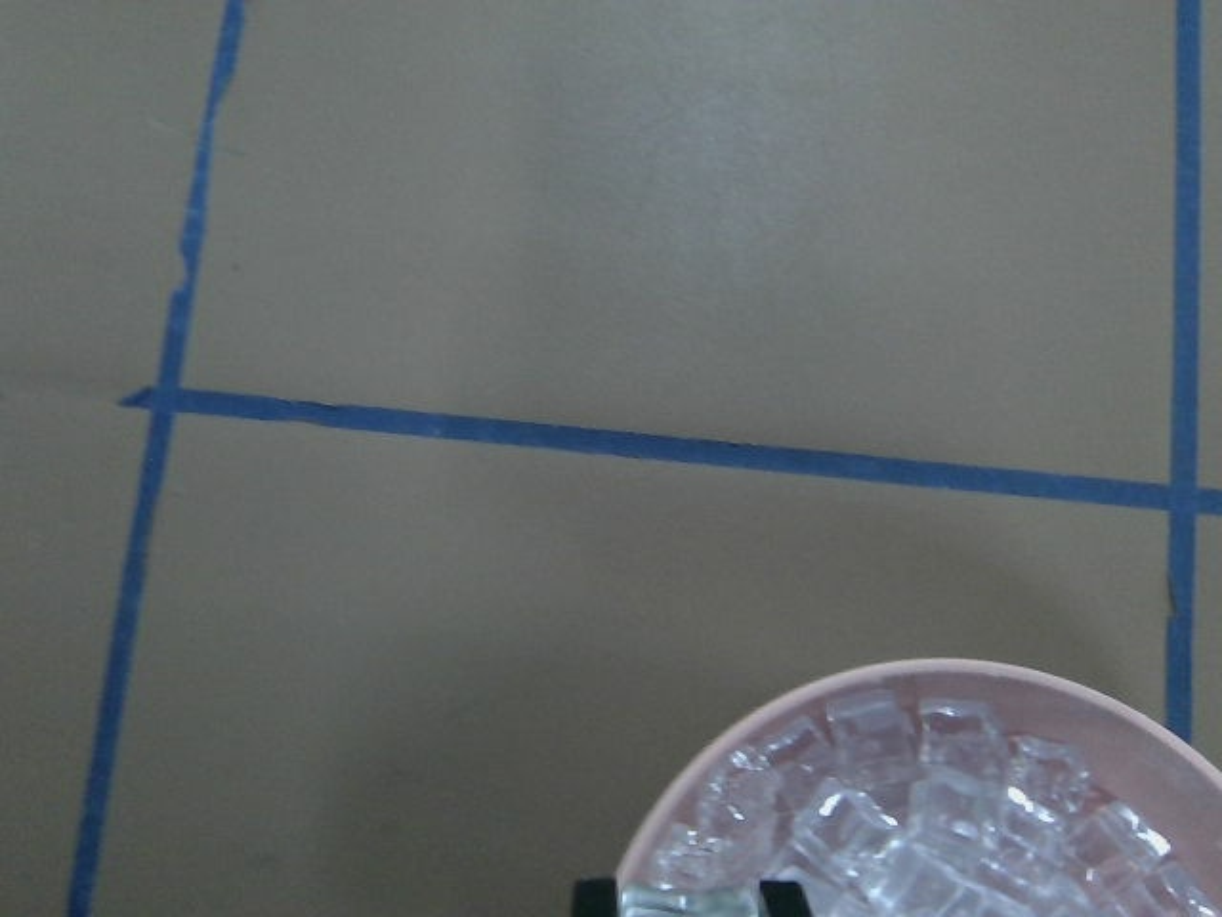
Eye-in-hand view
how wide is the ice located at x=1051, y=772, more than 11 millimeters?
yes
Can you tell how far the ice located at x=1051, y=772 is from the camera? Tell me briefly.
Close to 282 millimeters.
